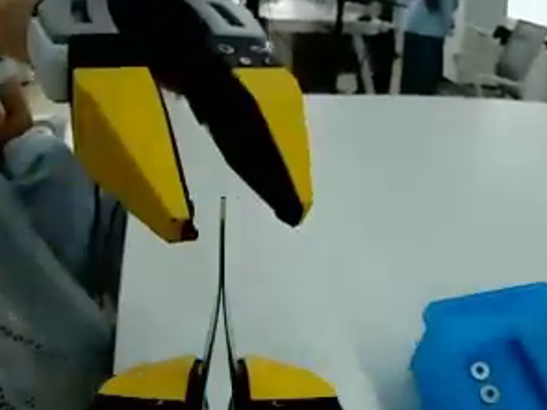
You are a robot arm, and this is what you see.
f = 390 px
Quick check: how far is pixel (184, 294) from pixel (470, 25), in centimetres?
Around 407.5 cm
Compared with pixel (199, 297), is pixel (327, 368) closer to the camera? (yes/no)
Yes
What's the 3D distance pixel (308, 25) to pixel (199, 297), in centimetres?
Around 190.0 cm
If I'm looking through this camera, how far away is pixel (355, 162), in centimetres?
Around 49.8 cm
I'm trying to figure out how much farther back pixel (470, 25) is than pixel (483, 399). Any idea, in centimetres?
Around 306.6 cm
I'd like the distance from the camera to pixel (184, 294). In centimetres, please.
Around 29.1 cm
In this photo, does pixel (308, 25) lie less than 80 cm from the point the shot was taken from? (yes/no)
No
